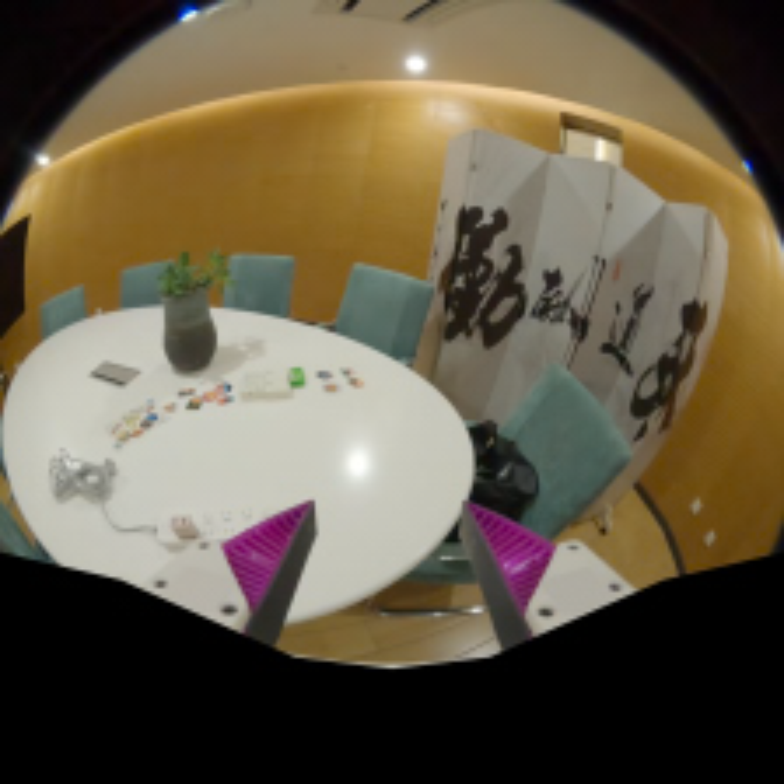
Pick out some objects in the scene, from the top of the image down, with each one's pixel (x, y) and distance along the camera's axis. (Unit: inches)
- white folding screen: [537, 260], 53.6 in
- teal chair: [260, 285], 64.7 in
- teal chair: [383, 309], 59.1 in
- gray vase: [190, 334], 30.9 in
- green potted plant: [190, 337], 31.0 in
- teal chair: [575, 449], 28.7 in
- black bag: [505, 484], 30.8 in
- white power strip: [222, 523], 17.9 in

